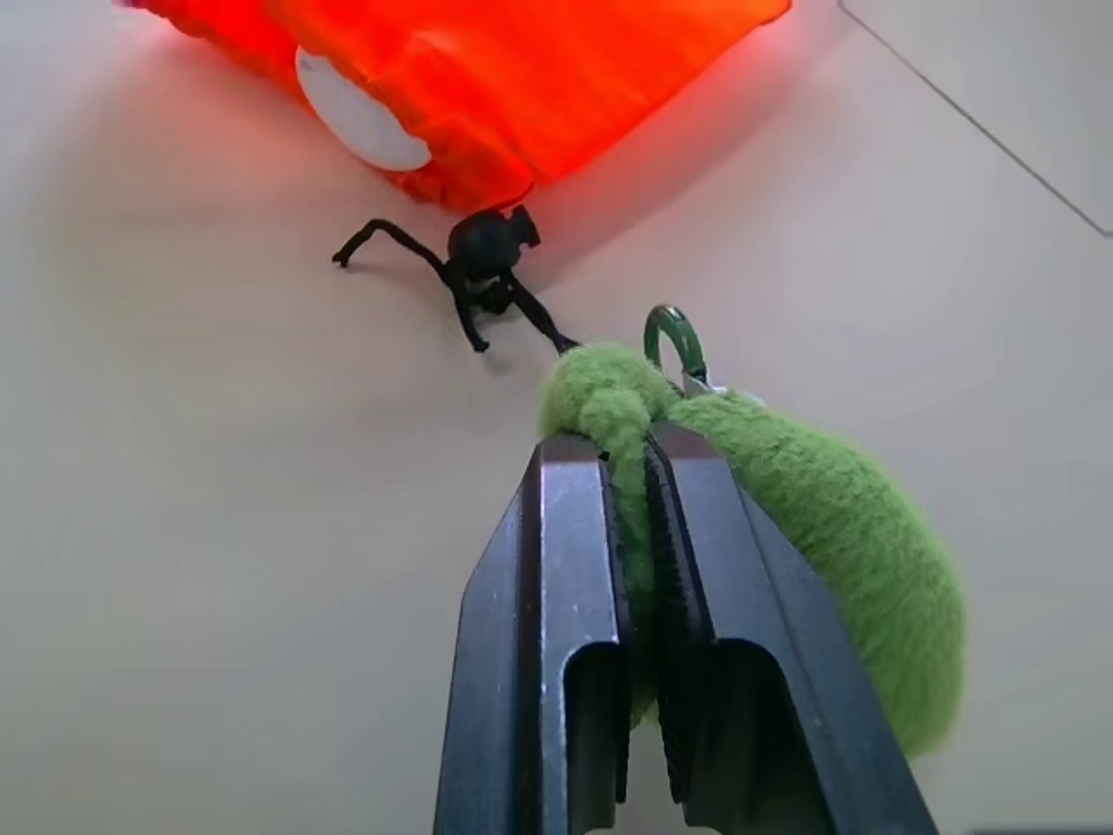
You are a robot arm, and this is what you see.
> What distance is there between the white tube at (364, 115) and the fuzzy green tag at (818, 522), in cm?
14.2
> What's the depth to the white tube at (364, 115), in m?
0.167
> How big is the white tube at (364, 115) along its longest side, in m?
0.040
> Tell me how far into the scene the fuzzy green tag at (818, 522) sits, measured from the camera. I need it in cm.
8.9
